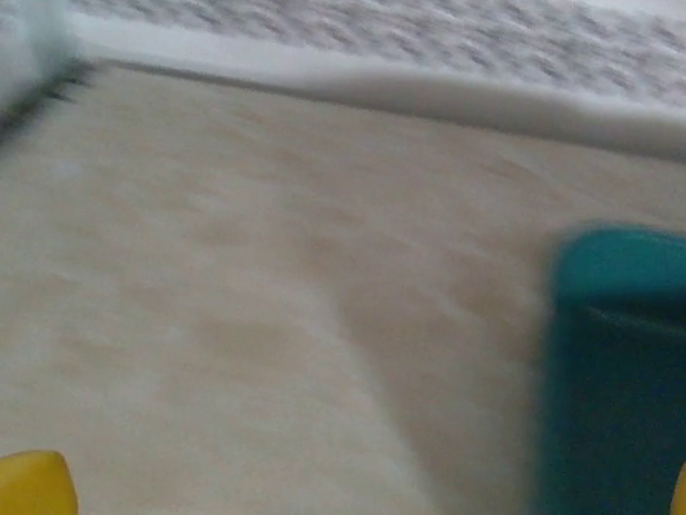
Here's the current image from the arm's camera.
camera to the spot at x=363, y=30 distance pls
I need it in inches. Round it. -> 20 in
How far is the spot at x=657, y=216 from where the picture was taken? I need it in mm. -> 441 mm
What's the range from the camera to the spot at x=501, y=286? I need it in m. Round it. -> 0.38 m
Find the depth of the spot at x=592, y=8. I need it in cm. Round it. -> 46 cm
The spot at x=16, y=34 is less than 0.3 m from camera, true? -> nope
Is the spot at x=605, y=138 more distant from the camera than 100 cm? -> nope
